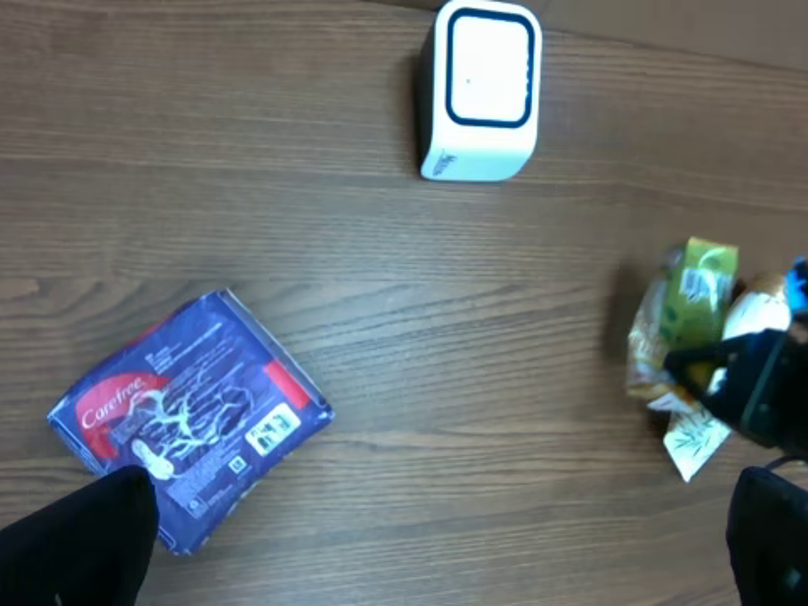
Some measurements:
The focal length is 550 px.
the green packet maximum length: 9 centimeters
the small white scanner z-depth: 42 centimeters
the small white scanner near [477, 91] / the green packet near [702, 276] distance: 23 centimeters
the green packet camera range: 42 centimeters
